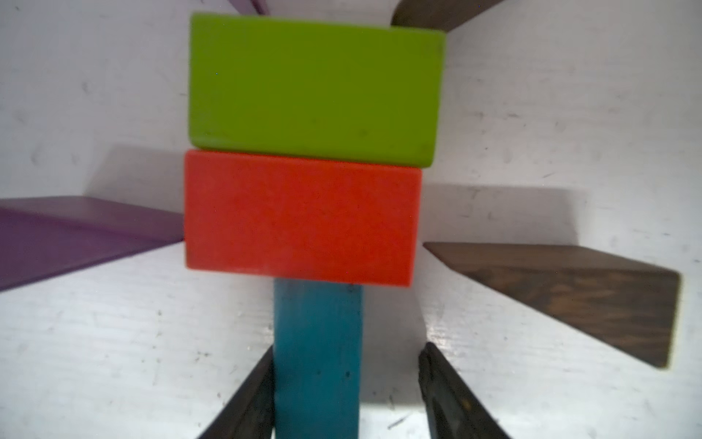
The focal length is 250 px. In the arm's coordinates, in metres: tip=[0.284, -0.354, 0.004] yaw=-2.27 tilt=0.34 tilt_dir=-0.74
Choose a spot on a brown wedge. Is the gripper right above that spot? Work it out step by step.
Brown wedge: pixel (589, 300)
Going straight down, the gripper lands at: (349, 354)
Offset right in the image: about 0.054 m
Offset up in the image: about 0.036 m
Image right, in the arm's axes = (cos(yaw), sin(yaw)) = (cos(-2.27), sin(-2.27)) = (-0.644, -0.765)
Image up, in the arm's axes = (-sin(yaw), cos(yaw)) = (0.765, -0.644)
Move = offset right * image right + offset up * image up = 0.054 * (-0.644, -0.765) + 0.036 * (0.765, -0.644) = (-0.007, -0.064) m
Target = tip + move = (0.284, -0.354) + (-0.007, -0.064) = (0.277, -0.418) m
Length of the move = sqrt((-0.007)^2 + (-0.064)^2) = 0.064 m
Lined up (within 0.02 m)? 0.064 >= 0.02, so no
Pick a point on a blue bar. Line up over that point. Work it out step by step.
Blue bar: pixel (317, 361)
Going straight down, the gripper lands at: (349, 354)
Offset right in the image: about -0.011 m
Offset up in the image: about 0.010 m (measured parallel to the ground, though from here the point appears below the landing spot)
Image right, in the arm's axes = (cos(yaw), sin(yaw)) = (cos(-2.27), sin(-2.27)) = (-0.644, -0.765)
Image up, in the arm's axes = (-sin(yaw), cos(yaw)) = (0.765, -0.644)
Move = offset right * image right + offset up * image up = -0.011 * (-0.644, -0.765) + 0.010 * (0.765, -0.644) = (0.015, 0.002) m
Target = tip + move = (0.284, -0.354) + (0.015, 0.002) = (0.299, -0.352) m
Length of the move = sqrt(0.015^2 + 0.002^2) = 0.015 m
Lined up to begin with (within 0.02 m)? 0.015 < 0.02, so yes
